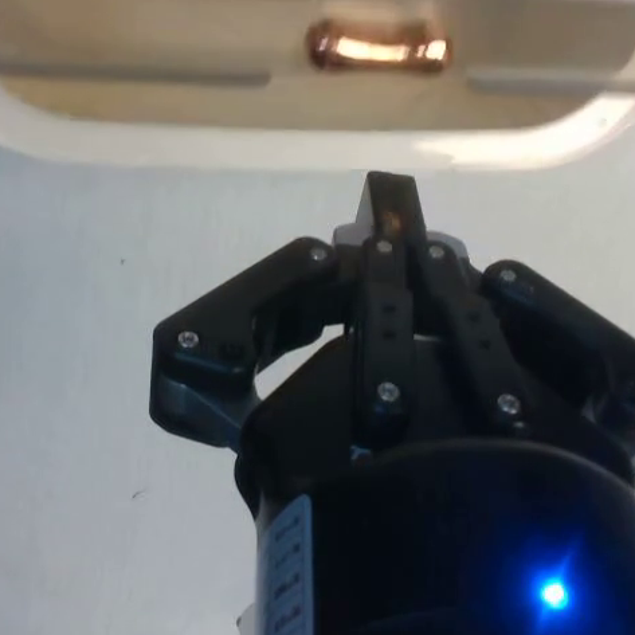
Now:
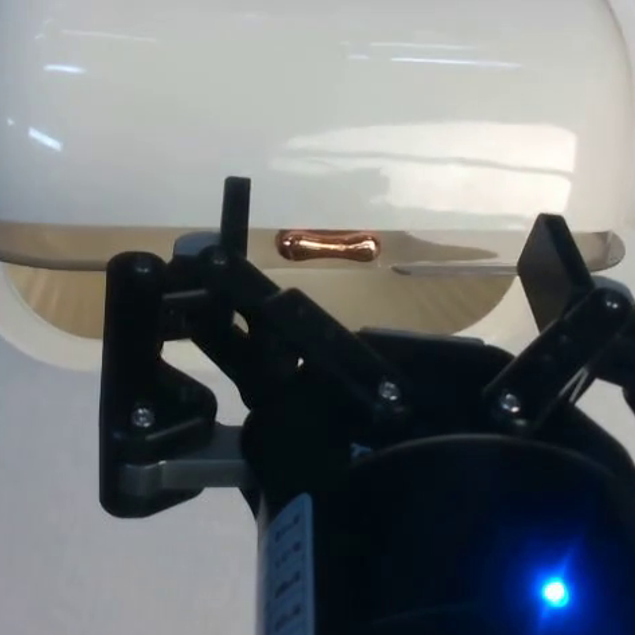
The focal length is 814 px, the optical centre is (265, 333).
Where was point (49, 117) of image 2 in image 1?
out of view
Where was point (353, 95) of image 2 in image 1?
out of view
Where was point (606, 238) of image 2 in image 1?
out of view
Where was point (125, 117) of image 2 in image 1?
out of view
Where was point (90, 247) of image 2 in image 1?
out of view
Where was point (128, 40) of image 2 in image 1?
out of view
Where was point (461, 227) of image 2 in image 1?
out of view
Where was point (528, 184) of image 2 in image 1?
out of view
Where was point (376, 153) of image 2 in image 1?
out of view
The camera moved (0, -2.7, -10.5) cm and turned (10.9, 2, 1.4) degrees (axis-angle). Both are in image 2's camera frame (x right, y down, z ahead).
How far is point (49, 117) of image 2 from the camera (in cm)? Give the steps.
Match in image 1: out of view, so can't triangulate
Estimated depth ~ 32.8 cm
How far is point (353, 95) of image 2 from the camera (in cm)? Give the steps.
Match in image 1: out of view, so can't triangulate
Estimated depth ~ 34.0 cm
